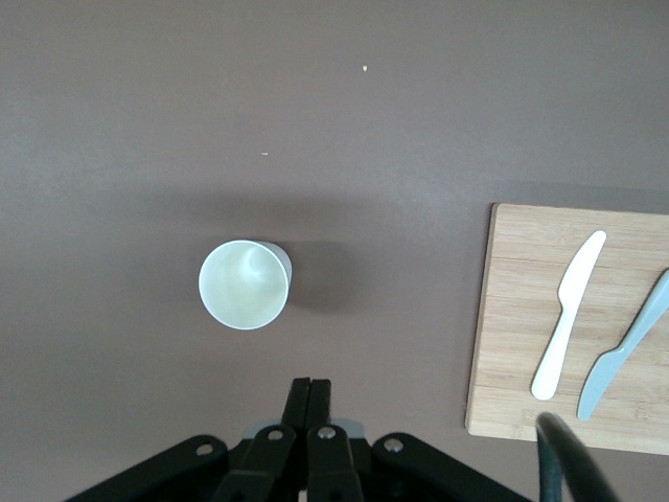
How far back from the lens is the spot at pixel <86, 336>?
Around 43.6 centimeters.

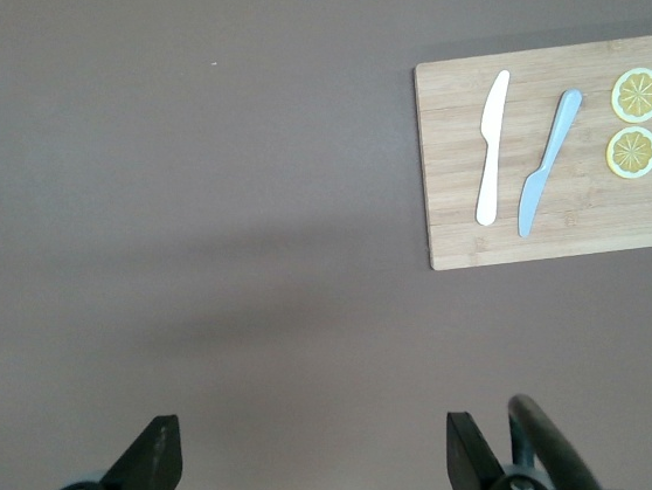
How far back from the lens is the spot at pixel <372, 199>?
Around 53.9 centimeters.

